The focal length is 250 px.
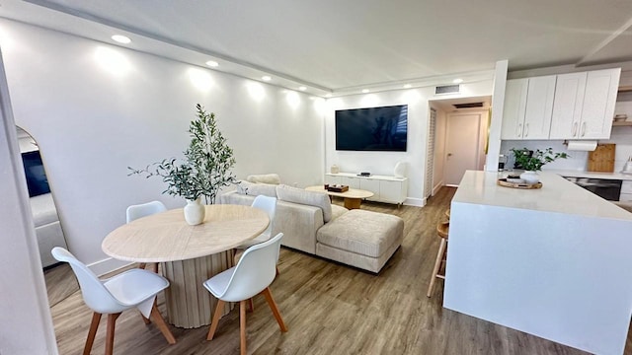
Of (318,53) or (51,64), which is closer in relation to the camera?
(51,64)

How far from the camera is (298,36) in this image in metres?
2.80

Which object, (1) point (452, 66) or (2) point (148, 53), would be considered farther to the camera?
(1) point (452, 66)

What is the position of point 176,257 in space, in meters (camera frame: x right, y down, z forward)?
(-0.85, 0.49, 1.51)

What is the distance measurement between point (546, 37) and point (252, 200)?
12.9 feet

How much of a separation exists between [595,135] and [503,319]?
3241mm

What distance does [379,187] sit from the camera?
5332 millimetres

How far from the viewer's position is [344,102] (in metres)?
6.13

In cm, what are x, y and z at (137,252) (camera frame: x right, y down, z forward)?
(-112, 48, 156)

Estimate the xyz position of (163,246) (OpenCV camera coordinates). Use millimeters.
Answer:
(-1021, 459, 1656)

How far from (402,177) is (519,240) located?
347 cm

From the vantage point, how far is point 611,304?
1.68 m

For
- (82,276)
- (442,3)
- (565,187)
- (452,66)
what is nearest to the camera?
(82,276)

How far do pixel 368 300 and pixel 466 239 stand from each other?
3.36 feet

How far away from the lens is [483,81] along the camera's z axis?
4398mm

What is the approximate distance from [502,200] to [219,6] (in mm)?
2934

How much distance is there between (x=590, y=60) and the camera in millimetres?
3443

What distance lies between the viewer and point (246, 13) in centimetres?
228

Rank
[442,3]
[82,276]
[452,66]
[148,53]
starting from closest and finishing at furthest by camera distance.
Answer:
[82,276]
[442,3]
[148,53]
[452,66]

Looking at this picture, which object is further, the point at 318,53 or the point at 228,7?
the point at 318,53

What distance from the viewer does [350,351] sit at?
5.78 ft

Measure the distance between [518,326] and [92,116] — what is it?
4482mm

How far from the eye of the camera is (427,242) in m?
3.55
